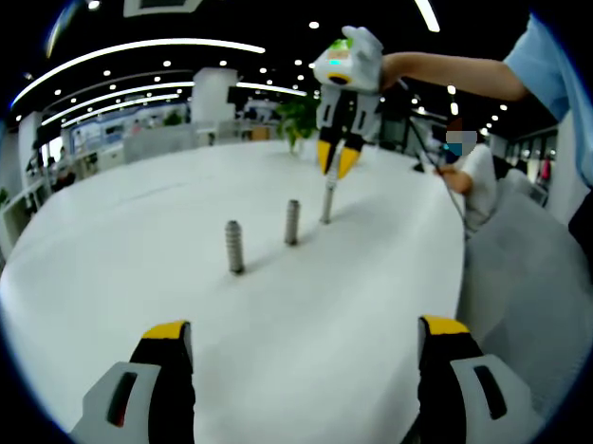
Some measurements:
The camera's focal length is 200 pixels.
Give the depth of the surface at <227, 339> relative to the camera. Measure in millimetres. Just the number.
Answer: 132
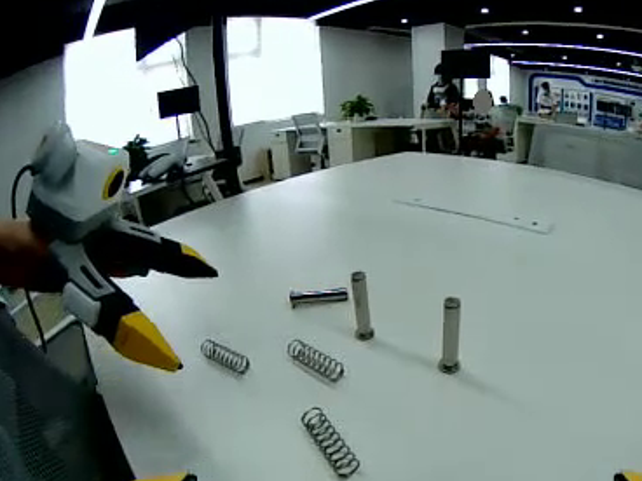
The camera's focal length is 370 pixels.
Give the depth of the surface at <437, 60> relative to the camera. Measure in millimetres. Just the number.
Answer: 5240
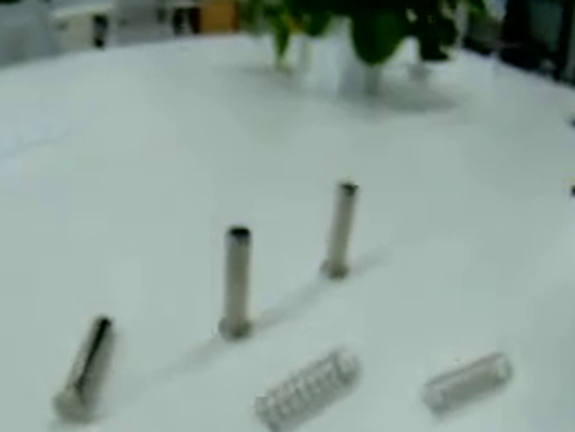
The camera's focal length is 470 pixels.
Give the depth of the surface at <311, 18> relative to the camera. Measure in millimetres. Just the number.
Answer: 653
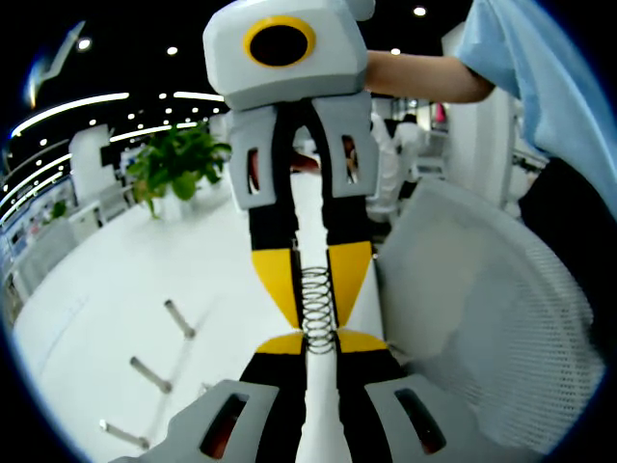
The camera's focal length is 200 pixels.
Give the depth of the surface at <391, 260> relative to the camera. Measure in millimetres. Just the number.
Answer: 276
